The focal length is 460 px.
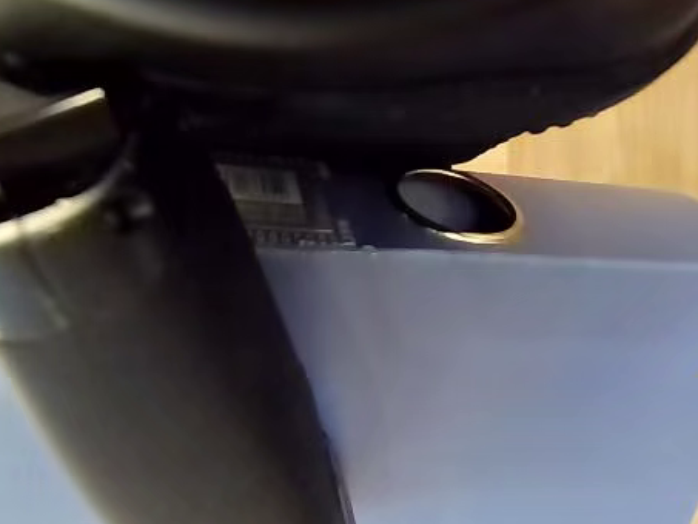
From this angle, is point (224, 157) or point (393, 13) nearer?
point (393, 13)

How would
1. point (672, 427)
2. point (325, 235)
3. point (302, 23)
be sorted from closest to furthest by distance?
point (302, 23) < point (325, 235) < point (672, 427)

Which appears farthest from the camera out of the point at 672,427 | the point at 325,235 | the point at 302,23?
the point at 672,427

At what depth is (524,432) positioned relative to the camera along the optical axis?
0.102 m

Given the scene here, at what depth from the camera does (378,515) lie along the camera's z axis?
10.4 centimetres

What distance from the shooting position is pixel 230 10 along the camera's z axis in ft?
0.153

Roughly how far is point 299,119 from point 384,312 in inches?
1.49

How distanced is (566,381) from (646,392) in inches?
0.77

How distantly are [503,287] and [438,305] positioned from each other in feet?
0.040

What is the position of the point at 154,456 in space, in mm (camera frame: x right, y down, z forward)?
(-26, 26, 60)

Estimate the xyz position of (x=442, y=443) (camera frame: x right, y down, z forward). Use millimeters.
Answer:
(20, 38, 99)

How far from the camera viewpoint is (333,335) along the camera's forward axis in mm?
84

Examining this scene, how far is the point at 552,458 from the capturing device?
10.6 cm

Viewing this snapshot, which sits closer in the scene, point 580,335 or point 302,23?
point 302,23

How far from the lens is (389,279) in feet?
0.271

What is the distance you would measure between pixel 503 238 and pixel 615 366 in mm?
38

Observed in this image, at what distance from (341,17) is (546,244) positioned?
0.194 feet

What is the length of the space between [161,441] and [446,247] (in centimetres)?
5.5

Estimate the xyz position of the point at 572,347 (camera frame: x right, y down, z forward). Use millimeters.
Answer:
(44, 17, 95)

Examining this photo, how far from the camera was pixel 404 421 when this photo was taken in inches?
3.75

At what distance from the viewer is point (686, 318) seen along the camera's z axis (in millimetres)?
98

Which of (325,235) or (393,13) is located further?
(325,235)

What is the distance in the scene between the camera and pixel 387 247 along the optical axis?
0.263 ft
